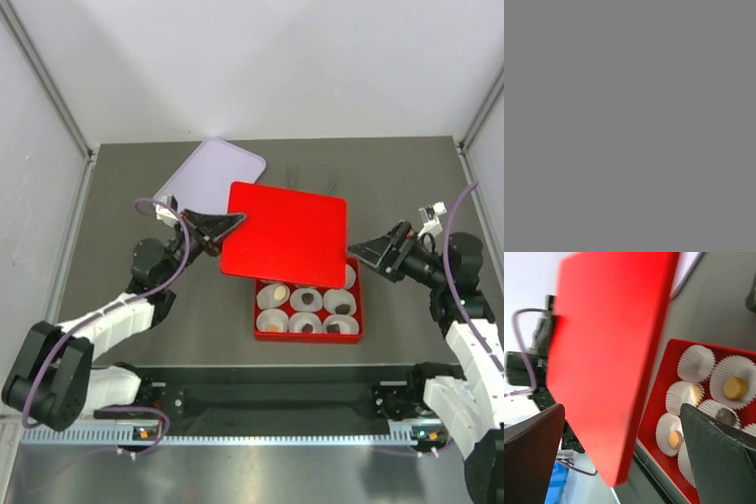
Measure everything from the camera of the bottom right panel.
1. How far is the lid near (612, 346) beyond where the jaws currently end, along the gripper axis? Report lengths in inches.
1.6
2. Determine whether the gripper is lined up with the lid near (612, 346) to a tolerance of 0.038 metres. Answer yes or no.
Yes
